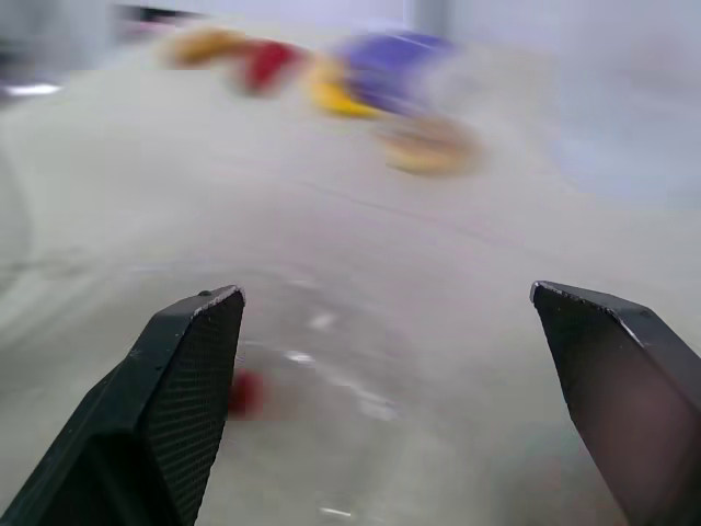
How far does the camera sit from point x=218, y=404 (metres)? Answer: 0.081 metres
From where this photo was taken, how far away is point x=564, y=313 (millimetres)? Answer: 88 millimetres
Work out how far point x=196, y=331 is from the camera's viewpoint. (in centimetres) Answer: 7.3 centimetres
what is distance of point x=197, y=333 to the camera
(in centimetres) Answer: 7.3 centimetres
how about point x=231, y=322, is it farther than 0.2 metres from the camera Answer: no
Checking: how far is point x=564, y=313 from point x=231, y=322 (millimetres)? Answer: 70 millimetres
